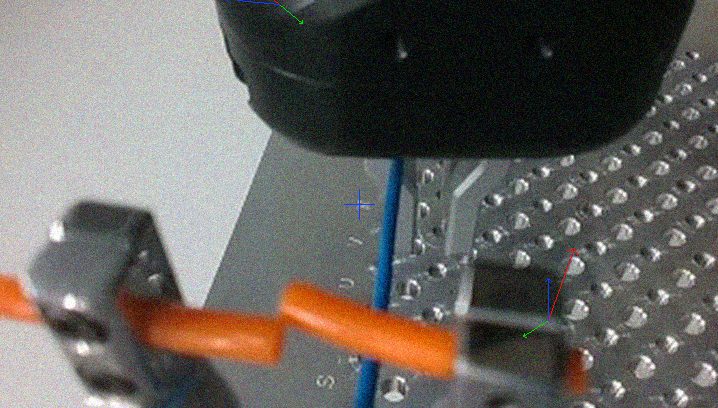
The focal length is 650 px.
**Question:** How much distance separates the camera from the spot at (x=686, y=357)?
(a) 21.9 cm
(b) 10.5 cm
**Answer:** a

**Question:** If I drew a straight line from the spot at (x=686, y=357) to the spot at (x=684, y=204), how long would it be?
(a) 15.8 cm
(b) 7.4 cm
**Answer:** b

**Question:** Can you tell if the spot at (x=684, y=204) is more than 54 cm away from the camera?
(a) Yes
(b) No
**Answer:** b

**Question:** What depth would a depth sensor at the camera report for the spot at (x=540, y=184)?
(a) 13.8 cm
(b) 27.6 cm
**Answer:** b

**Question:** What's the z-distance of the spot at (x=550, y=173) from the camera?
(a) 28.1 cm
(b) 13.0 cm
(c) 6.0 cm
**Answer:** a

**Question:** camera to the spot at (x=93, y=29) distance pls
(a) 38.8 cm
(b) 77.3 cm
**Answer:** a

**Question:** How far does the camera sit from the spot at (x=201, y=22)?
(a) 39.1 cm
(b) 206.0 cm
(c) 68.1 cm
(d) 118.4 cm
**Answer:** a

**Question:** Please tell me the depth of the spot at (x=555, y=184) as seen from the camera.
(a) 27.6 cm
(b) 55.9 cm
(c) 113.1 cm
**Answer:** a

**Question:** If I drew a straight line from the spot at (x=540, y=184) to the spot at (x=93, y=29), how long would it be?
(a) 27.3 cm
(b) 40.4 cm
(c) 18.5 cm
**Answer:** a

